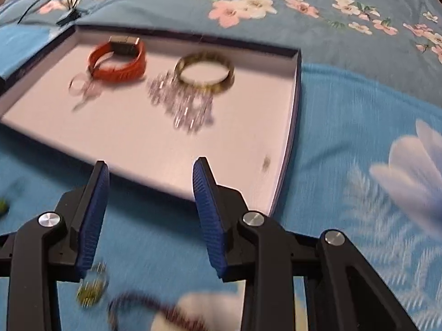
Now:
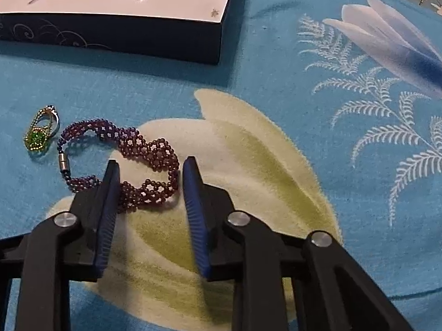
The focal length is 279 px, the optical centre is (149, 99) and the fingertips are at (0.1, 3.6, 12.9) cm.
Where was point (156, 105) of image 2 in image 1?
[199, 276]
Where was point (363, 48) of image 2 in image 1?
[401, 205]
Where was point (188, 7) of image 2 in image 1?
[241, 154]
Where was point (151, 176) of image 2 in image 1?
out of view
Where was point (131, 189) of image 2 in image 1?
out of view
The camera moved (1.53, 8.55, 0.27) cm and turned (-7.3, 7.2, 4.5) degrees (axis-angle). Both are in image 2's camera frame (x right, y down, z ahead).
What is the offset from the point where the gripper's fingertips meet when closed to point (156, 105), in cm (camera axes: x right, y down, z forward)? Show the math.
Same point in image 1: (199, 276)
Lens distortion: too large to triangulate
Depth ≈ 15.9 cm
Right of the camera = (x - centre x) × depth / focal length = (156 - 149) × 15.9 / 279 = 0.4 cm
Down from the camera = (y - centre y) × depth / focal length = (105 - 99) × 15.9 / 279 = 0.3 cm
From the fingertips = (right, down, depth) - fingertips = (0.4, 0.3, 15.9) - (0.1, 3.6, 12.9) = (0.3, -3.3, 3.0) cm
If I closed now, would that point be between the fingertips? no
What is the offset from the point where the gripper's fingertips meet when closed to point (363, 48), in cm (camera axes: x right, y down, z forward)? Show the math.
Same point in image 1: (401, 205)
Lens distortion: too large to triangulate
Depth ≈ 16.6 cm
Right of the camera ≈ 16.6 cm
Down from the camera ≈ -4.0 cm
From the fingertips = (right, down, depth) - fingertips = (16.6, -4.0, 16.6) - (0.1, 3.6, 12.9) = (16.5, -7.6, 3.7) cm
If I closed now, would that point be between the fingertips? no
